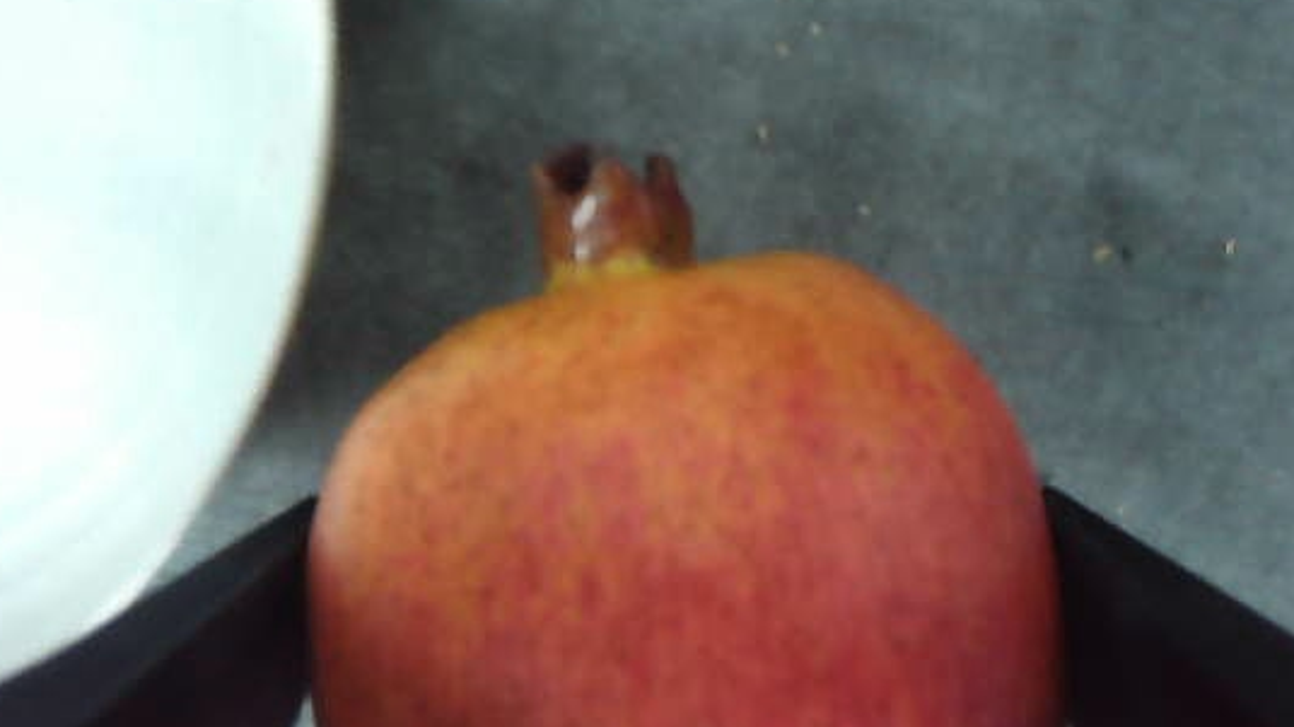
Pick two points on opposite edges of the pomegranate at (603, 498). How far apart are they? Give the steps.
Actual span: about 6.4 cm
Edges: (319, 498), (1041, 498)
Span in the image = 1041 - 319 = 722 px
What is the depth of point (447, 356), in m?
0.10
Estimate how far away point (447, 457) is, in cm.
8.7
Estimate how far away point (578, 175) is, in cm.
10.8
